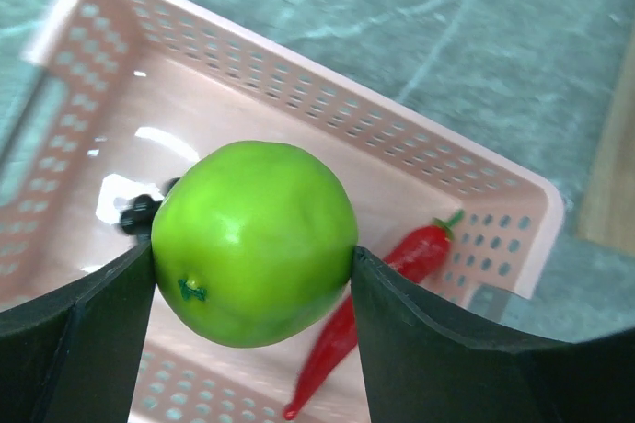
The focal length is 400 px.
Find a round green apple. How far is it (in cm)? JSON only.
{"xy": [254, 243], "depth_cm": 12.1}
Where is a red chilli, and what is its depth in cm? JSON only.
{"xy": [421, 254], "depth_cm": 27.4}
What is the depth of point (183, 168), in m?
0.286
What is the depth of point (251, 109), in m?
0.289
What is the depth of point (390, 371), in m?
0.096
